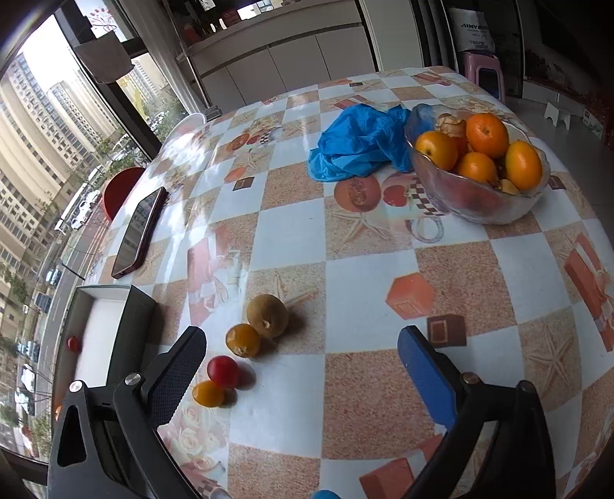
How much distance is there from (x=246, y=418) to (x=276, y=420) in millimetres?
22

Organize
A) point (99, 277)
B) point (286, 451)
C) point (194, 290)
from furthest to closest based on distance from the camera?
point (99, 277) → point (194, 290) → point (286, 451)

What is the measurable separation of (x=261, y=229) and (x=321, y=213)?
56 millimetres

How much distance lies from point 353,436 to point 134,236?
366 mm

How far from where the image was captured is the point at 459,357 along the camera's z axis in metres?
0.106

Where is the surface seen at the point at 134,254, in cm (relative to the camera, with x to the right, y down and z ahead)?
(-22.7, -1.0, 26.4)

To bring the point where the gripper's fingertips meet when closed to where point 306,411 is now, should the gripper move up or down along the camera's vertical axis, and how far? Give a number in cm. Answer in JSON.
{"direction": "down", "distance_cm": 5.2}

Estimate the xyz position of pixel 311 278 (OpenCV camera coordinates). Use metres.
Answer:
(0.007, 0.012, 0.167)

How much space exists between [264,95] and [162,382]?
163.0cm

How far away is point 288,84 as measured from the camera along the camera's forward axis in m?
1.170

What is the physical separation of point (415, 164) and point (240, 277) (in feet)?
0.535

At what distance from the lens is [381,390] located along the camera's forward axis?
114 mm

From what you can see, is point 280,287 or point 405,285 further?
point 280,287

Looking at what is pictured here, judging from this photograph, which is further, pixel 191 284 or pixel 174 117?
pixel 174 117

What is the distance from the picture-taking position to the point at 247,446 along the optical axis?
0.116 metres

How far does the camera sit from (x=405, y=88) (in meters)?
0.293

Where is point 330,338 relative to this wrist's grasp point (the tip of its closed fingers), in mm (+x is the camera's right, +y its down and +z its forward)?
(17, 11, 11)

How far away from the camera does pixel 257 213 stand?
22.3cm

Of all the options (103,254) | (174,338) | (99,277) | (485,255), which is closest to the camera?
(485,255)

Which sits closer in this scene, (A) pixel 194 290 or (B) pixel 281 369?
(B) pixel 281 369

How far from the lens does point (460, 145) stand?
0.466ft

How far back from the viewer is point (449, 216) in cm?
15.6

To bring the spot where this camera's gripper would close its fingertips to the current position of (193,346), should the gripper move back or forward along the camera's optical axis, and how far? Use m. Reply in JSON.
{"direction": "back", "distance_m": 0.036}

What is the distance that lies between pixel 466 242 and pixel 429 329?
0.236ft

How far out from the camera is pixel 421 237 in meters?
0.155

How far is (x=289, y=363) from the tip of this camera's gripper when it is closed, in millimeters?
31

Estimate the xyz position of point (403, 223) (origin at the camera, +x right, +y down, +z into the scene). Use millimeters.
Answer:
(78, -29, 166)
